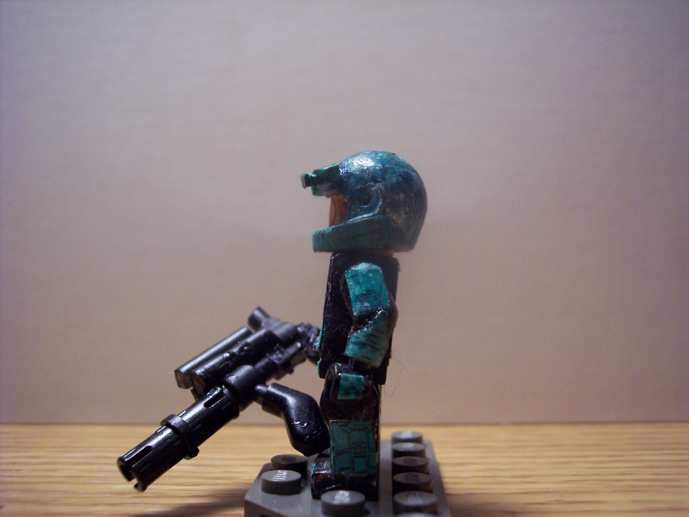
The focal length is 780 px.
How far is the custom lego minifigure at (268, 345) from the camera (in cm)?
9.9
